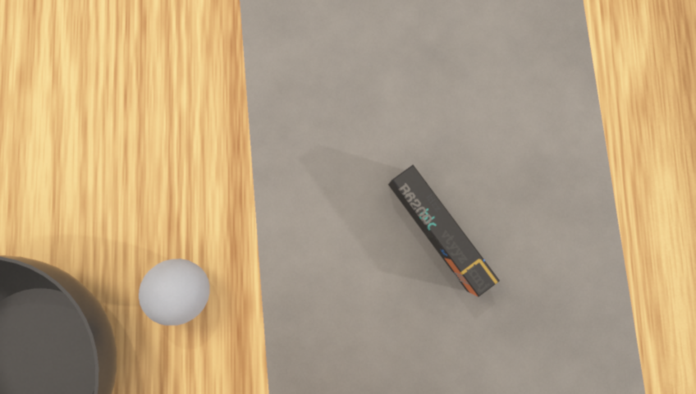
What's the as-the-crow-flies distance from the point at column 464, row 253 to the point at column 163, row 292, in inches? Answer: 6.9 inches.
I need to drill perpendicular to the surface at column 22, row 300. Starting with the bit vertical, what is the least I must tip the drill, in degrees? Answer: 0°.
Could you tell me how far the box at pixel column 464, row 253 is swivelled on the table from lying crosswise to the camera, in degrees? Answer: 54°.
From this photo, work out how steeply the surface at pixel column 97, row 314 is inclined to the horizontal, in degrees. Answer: 82°.
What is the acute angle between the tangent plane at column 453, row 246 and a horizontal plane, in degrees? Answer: 0°.
